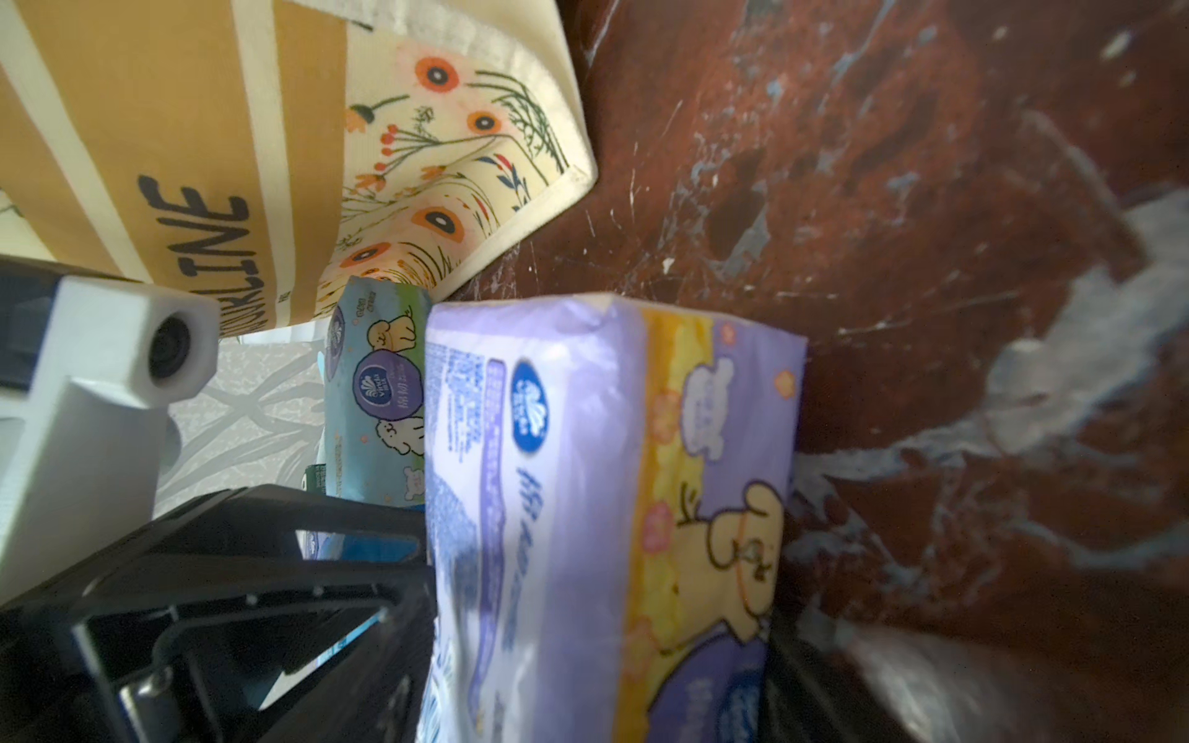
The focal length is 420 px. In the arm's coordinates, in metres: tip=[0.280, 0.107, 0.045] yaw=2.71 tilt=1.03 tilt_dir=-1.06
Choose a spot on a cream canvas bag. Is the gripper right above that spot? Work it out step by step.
Cream canvas bag: pixel (194, 129)
Where the gripper would land: (582, 612)
Error right in the picture ~ -0.096 m
Error up in the picture ~ 0.124 m
Picture right, in the arm's axes = (cos(yaw), sin(yaw)) = (cos(2.71), sin(2.71)) = (-0.908, 0.418)
Picture up, in the arm's axes = (-sin(yaw), cos(yaw)) = (-0.418, -0.908)
Move = error right * picture right + error up * picture up = -0.096 * (-0.908, 0.418) + 0.124 * (-0.418, -0.908) = (0.035, -0.153) m
Goal = tip + move = (0.280, 0.107) + (0.035, -0.153) = (0.315, -0.046) m
Length of the move = sqrt(0.035**2 + (-0.153)**2) = 0.157 m
Lined up (within 0.02 m)? 0.157 >= 0.02, so no
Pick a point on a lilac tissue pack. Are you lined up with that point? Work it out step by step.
Lilac tissue pack: pixel (578, 451)
Where the gripper would land: (582, 612)
Error right in the picture ~ 0.028 m
Error up in the picture ~ 0.037 m
Picture right, in the arm's axes = (cos(yaw), sin(yaw)) = (cos(2.71), sin(2.71)) = (-0.908, 0.418)
Picture up, in the arm's axes = (-sin(yaw), cos(yaw)) = (-0.418, -0.908)
Move = error right * picture right + error up * picture up = 0.028 * (-0.908, 0.418) + 0.037 * (-0.418, -0.908) = (-0.041, -0.022) m
Goal = tip + move = (0.280, 0.107) + (-0.041, -0.022) = (0.239, 0.085) m
Length of the move = sqrt((-0.041)**2 + (-0.022)**2) = 0.047 m
Lined up (within 0.02 m)? 0.047 >= 0.02, so no
